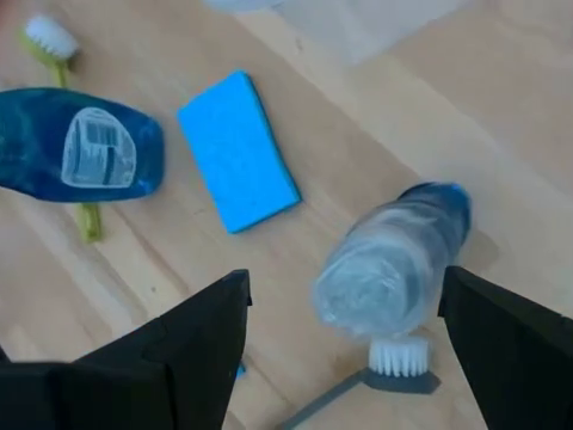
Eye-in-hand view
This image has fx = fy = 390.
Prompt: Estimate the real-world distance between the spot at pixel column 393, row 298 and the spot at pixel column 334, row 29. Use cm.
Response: Looks like 22.0 centimeters.

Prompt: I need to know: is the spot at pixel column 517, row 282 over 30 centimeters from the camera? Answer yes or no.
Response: no

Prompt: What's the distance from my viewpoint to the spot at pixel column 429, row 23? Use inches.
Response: Approximately 9.3 inches.

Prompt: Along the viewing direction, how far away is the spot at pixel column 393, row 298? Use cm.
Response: It's about 9.7 centimeters away.

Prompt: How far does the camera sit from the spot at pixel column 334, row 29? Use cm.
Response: Looks like 26.1 centimeters.

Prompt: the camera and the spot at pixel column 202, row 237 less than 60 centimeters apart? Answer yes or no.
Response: yes

